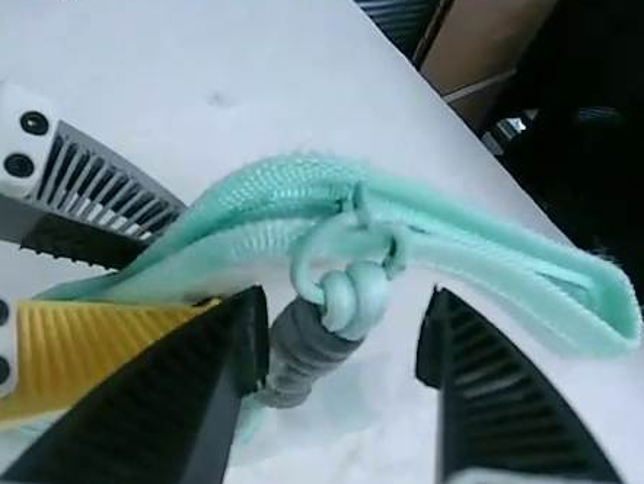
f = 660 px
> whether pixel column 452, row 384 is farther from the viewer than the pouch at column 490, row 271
No
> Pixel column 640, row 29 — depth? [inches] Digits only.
21.2
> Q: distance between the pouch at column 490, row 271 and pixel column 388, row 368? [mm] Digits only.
243
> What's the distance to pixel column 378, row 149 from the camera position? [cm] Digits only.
49.9
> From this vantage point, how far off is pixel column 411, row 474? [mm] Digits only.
359
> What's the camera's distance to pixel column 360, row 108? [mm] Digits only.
518
